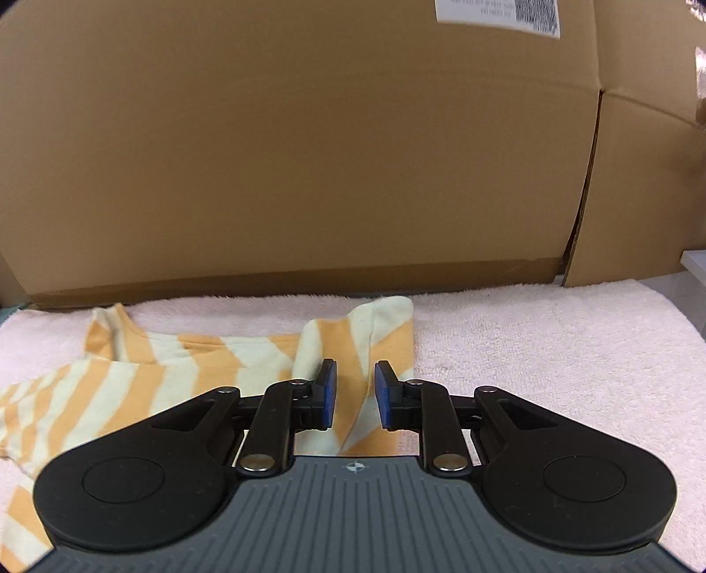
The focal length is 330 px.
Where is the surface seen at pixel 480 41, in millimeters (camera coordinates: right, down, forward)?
(70, -142, 137)

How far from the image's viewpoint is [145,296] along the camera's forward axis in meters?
0.247

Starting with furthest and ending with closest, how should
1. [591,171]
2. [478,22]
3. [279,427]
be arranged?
[591,171], [478,22], [279,427]

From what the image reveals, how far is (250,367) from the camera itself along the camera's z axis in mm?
161

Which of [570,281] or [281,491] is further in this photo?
[570,281]

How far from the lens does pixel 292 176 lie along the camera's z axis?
7.59 inches

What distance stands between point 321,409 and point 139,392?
12.9 centimetres

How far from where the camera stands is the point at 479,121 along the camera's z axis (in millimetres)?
168

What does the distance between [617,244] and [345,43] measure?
0.257 metres

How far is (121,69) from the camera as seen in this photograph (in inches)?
5.43

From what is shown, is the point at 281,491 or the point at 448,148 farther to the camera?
the point at 448,148

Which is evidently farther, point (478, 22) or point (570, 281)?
point (570, 281)

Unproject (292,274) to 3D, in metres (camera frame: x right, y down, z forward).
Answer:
(-0.047, -0.013, 0.236)

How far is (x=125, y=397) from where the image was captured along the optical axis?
0.480ft

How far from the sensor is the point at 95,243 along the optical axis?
219 millimetres

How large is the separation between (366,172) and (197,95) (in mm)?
119

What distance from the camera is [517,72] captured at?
0.146 metres

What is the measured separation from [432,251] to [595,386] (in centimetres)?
13.9

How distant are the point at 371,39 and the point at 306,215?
4.67 inches

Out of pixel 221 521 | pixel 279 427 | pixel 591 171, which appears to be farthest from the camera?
pixel 591 171

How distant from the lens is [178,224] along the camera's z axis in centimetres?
21.1

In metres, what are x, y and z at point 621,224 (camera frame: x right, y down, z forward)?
(0.217, -0.056, 0.203)

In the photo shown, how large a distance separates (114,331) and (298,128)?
0.618ft
